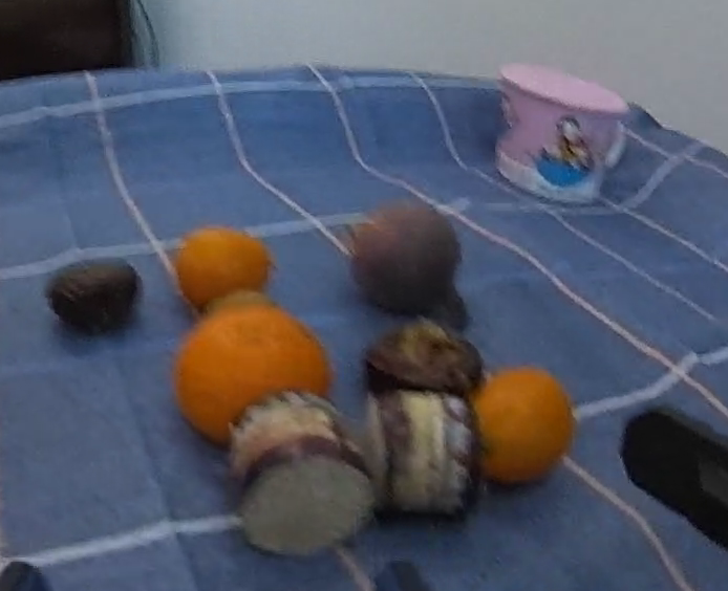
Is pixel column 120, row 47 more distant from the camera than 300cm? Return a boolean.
False
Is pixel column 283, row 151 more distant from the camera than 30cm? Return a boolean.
True
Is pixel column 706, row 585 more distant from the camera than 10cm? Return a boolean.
True
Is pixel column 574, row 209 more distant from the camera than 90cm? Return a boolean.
False
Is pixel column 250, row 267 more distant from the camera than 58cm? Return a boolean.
False
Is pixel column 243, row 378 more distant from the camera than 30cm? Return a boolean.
False
